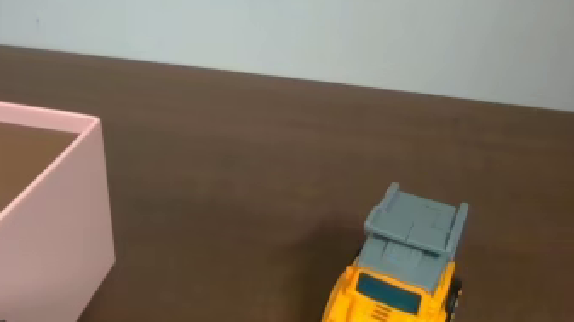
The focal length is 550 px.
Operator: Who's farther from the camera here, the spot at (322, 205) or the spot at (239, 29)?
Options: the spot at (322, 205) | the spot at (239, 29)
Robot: the spot at (239, 29)
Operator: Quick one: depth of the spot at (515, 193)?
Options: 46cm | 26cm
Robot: 46cm
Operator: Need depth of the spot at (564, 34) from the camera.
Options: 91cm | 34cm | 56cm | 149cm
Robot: 56cm
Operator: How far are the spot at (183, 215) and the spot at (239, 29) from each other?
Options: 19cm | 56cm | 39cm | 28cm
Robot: 28cm
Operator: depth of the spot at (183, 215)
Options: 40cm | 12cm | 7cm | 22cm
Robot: 40cm
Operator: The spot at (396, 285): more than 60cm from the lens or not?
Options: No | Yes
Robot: No
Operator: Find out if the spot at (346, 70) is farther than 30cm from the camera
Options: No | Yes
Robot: Yes
